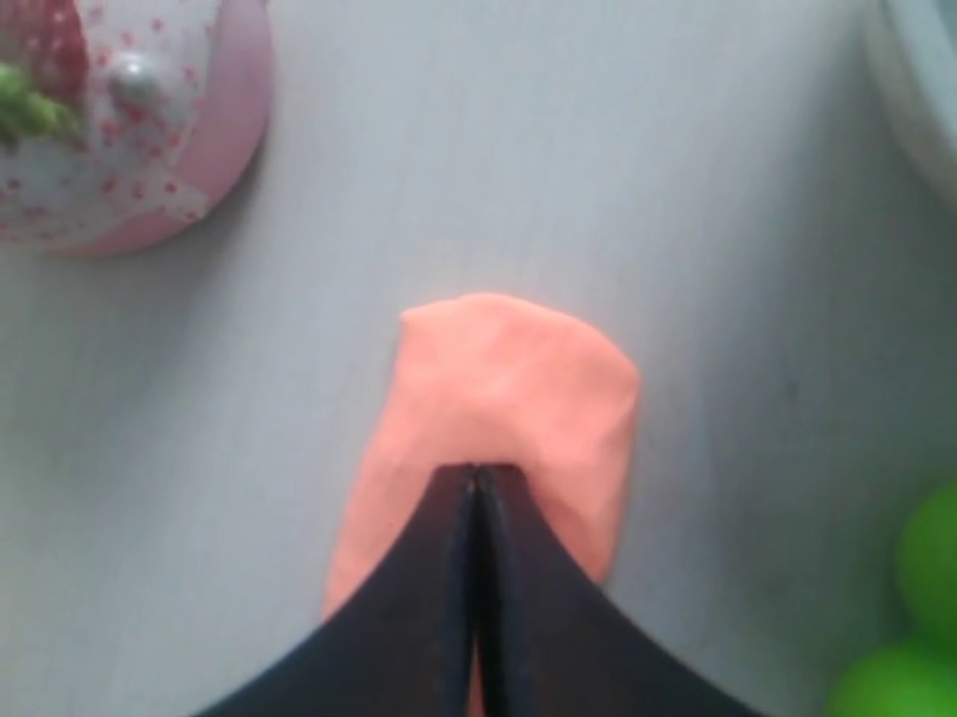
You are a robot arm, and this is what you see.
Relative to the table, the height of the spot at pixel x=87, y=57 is 41 millimetres.
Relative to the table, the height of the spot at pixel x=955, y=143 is 53 millimetres.
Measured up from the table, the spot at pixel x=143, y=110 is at 35 millimetres.
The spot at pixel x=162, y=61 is 35 millimetres above the table.
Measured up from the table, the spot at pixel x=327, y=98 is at 0 millimetres.
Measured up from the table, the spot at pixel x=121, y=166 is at 32 millimetres.
